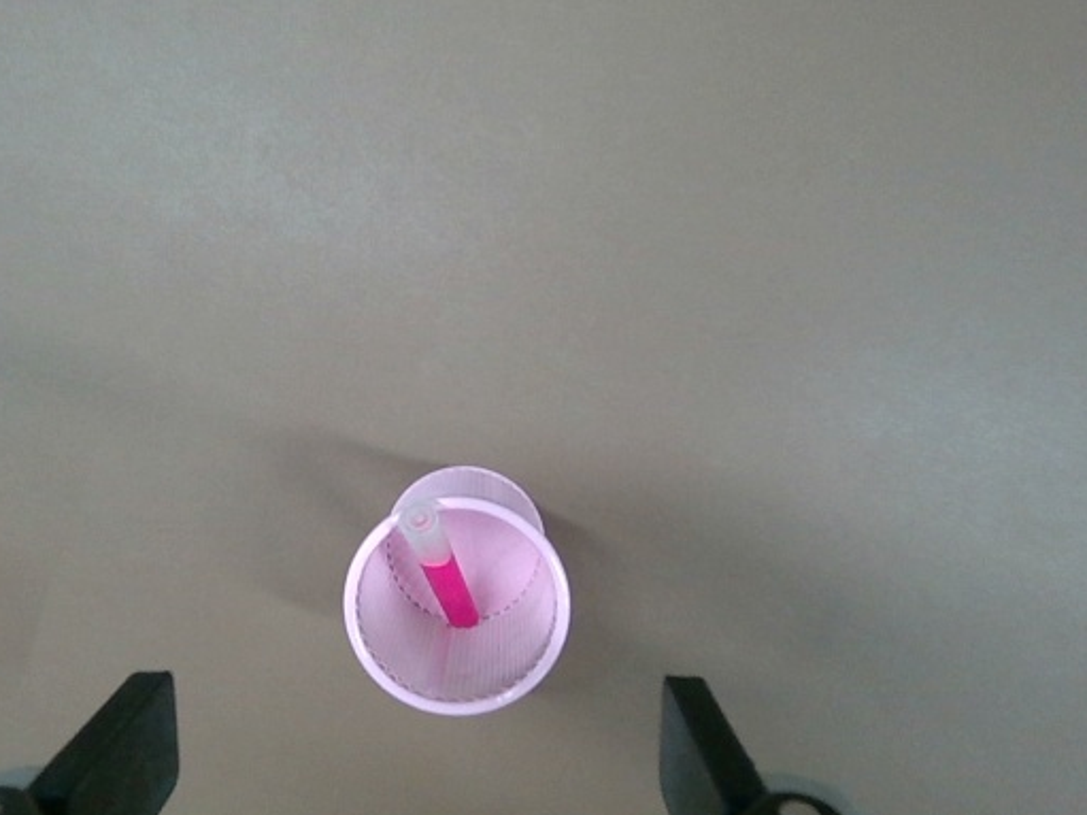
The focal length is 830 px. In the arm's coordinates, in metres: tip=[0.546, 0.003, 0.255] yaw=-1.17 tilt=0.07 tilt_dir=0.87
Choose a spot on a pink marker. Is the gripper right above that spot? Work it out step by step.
Pink marker: pixel (420, 526)
Spot straight below the gripper: (468, 525)
Gap right in the picture ~ -0.014 m
Gap up in the picture ~ 0.017 m
Picture right, in the arm's axes = (cos(yaw), sin(yaw)) = (cos(-1.17), sin(-1.17)) = (0.390, -0.921)
Picture up, in the arm's axes = (-sin(yaw), cos(yaw)) = (0.921, 0.390)
Move = gap right * picture right + gap up * picture up = -0.014 * (0.390, -0.921) + 0.017 * (0.921, 0.390) = (0.010, 0.020) m
New position = tip + move = (0.546, 0.003) + (0.010, 0.020) = (0.556, 0.023) m
Distance to move = sqrt(0.010**2 + 0.020**2) = 0.022 m
Lined up (within 0.02 m)? 0.022 >= 0.02, so no
